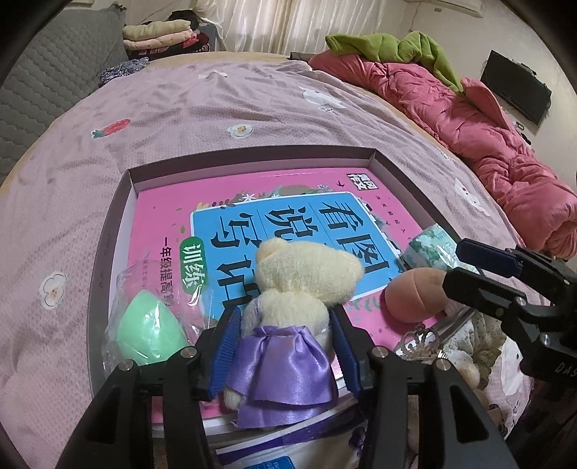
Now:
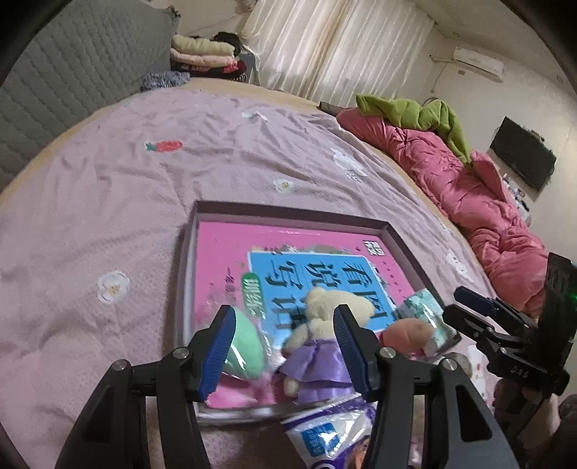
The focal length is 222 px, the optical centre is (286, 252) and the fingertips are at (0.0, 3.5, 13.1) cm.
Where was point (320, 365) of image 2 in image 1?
[267, 374]
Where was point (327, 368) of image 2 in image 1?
[278, 381]
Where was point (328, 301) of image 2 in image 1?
[288, 259]
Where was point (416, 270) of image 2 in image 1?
[421, 203]
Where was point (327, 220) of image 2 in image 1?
[296, 155]
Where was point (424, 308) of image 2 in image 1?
[438, 251]
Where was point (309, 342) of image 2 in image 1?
[257, 330]
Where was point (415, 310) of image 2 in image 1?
[427, 254]
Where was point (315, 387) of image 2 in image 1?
[261, 407]
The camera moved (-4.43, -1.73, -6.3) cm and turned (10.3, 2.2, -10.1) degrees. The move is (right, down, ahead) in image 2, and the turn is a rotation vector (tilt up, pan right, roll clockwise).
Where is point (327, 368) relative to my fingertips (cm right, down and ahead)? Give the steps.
In image 1: (278, 381)
Lens distortion: too large to triangulate
Estimated depth ≈ 13.2 cm
Right of the camera ≈ 2.8 cm
Down from the camera ≈ 7.7 cm
Offset = (right, down, depth) - fingertips = (2.8, 7.7, 13.2) - (0.0, 3.5, 13.1) = (2.8, 4.2, 0.1) cm
Between the fingers? no
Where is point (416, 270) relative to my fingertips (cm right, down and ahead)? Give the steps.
In image 1: (421, 203)
Lens distortion: too large to triangulate
Estimated depth ≈ 28.5 cm
Right of the camera ≈ 19.2 cm
Down from the camera ≈ 2.6 cm
Offset = (right, down, depth) - fingertips = (19.2, 2.6, 28.5) - (0.0, 3.5, 13.1) = (19.2, -0.9, 15.4) cm
Between the fingers? no
